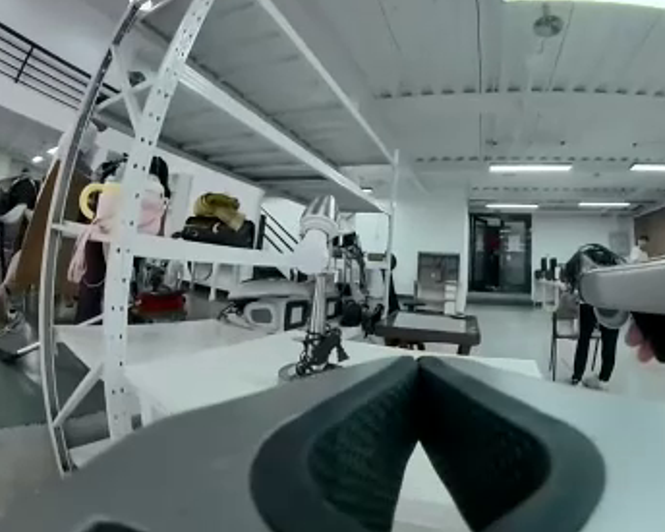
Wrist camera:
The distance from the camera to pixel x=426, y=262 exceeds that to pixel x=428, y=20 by 3.56 metres.
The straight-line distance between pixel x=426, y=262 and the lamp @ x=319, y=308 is 4.88 metres.
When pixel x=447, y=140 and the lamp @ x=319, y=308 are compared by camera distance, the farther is pixel x=447, y=140.
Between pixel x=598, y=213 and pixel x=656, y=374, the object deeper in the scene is pixel x=598, y=213.
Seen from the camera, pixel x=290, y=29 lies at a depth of 0.89 metres.
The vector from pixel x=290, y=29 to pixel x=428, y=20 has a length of 1.46 metres.
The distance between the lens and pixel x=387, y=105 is 2.93 metres.
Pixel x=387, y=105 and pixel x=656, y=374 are 3.95 metres apart.
